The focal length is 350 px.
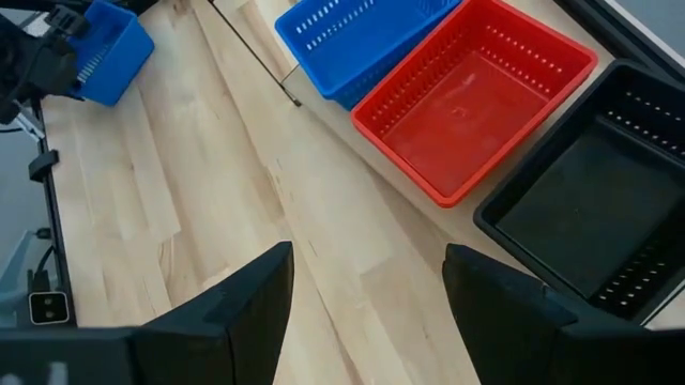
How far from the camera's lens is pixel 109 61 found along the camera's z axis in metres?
0.528

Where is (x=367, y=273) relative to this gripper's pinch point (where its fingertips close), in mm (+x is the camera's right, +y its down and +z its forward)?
(18, 66, 267)

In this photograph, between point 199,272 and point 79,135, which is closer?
point 199,272

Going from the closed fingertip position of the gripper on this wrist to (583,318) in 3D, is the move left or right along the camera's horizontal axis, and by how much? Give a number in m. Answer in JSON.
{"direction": "right", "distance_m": 0.033}

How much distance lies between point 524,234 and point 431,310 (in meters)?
0.123

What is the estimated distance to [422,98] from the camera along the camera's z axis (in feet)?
1.118

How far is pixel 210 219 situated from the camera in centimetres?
45.2

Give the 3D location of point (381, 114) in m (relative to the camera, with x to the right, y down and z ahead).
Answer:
(0.038, -0.074, 0.322)

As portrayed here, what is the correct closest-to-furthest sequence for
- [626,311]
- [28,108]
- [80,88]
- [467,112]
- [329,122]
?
[626,311], [467,112], [329,122], [80,88], [28,108]

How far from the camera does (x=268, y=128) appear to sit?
1.520 feet

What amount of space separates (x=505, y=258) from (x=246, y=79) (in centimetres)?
40.6

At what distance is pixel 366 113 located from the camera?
1.015ft

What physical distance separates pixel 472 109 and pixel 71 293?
57.4cm

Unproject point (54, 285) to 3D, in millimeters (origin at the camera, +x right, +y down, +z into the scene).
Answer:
(-404, 127, 486)

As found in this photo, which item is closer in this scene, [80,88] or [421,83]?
[421,83]

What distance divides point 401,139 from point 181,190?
31.6cm

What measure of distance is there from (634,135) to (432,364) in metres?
0.267

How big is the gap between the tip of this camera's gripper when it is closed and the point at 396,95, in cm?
24.0

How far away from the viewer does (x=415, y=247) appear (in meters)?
0.368

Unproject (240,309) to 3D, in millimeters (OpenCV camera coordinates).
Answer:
(-18, 21, 64)

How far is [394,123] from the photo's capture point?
0.340 m

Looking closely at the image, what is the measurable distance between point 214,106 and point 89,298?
1.045 ft

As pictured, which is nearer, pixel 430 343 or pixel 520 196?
pixel 520 196

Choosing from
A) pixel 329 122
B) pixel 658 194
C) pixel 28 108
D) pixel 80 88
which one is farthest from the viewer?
pixel 28 108

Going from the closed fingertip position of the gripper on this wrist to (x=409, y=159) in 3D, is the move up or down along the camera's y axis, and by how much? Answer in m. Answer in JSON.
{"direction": "up", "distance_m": 0.052}

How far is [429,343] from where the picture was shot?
0.347 meters

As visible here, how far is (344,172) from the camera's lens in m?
0.414
